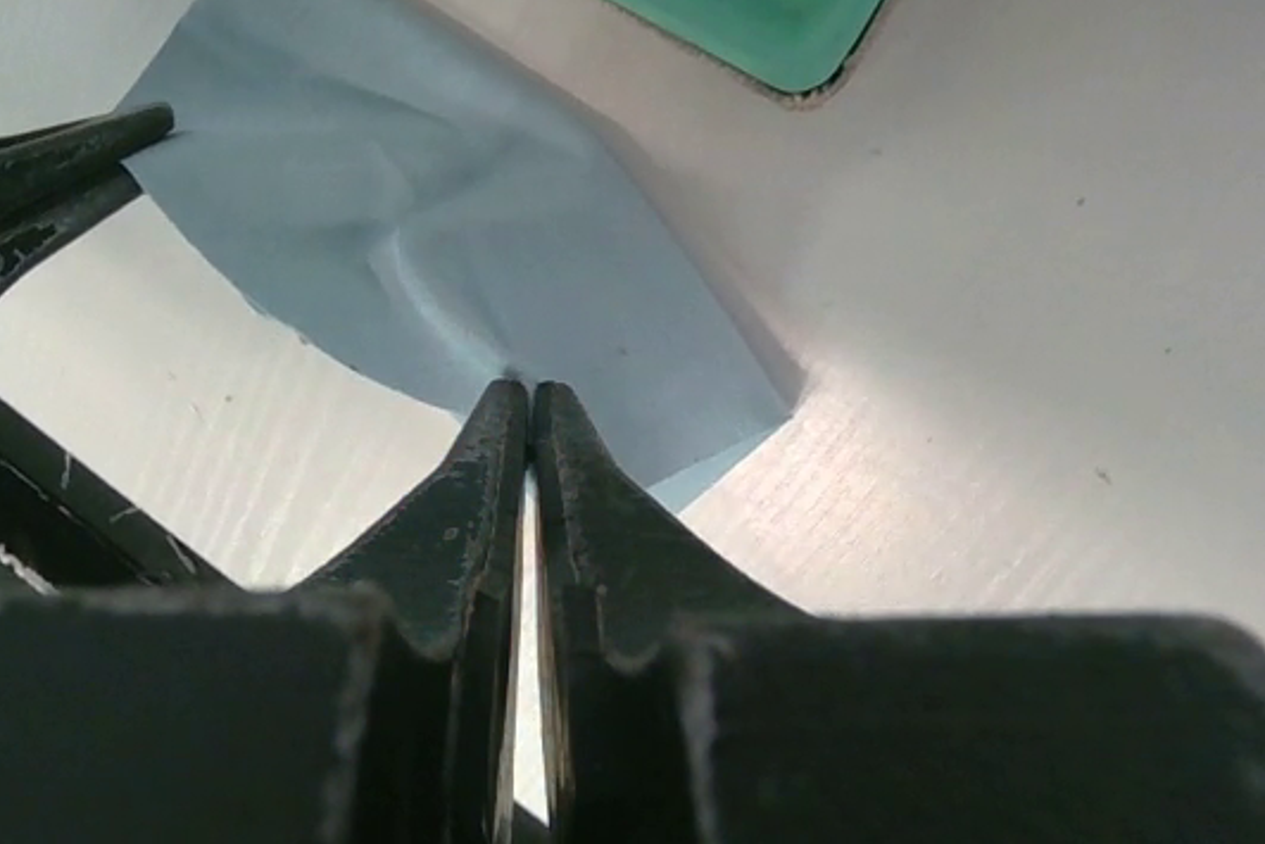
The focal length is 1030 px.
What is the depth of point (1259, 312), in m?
0.15
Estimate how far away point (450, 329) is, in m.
0.20
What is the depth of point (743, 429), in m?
0.19
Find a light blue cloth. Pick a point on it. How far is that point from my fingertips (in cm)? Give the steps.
Where the fingertips would meet: pixel (528, 401), depth: about 14.9 cm
Light blue cloth: pixel (381, 177), depth: about 19.8 cm
Forward = object depth - fingertip depth = 19.8 - 14.9 = 4.9 cm
Right of the fingertips: about -2.9 cm
Down from the fingertips: about -3.8 cm
Straight-line distance = sqrt(forward^2 + right^2 + down^2) = sqrt(4.9^2 + (-2.9)^2 + (-3.8)^2) = 6.8 cm
